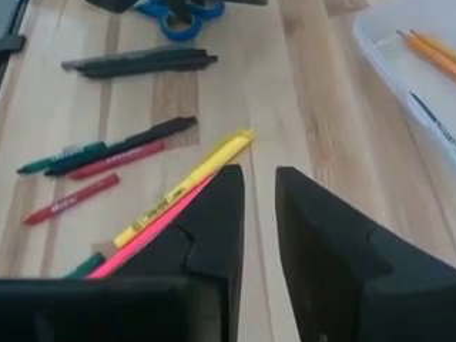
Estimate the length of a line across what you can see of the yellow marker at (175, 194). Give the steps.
Physical span ≈ 13.7 cm
Edge pixels: (117, 247), (249, 130)
Span in the image = √((249 − 117)² + (247 − 130)²) = 176 px
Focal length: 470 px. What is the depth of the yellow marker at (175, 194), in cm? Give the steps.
Distance from the camera = focal length × physical span ÷ span in the image = 470 × 13.7 ÷ 176 = 36.6 cm
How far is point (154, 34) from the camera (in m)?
0.497
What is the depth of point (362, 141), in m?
0.351
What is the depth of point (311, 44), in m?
0.427
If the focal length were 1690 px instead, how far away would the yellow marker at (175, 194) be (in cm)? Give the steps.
Distance from the camera = focal length × physical span ÷ span in the image = 1690 × 13.7 ÷ 176 = 131.6 cm
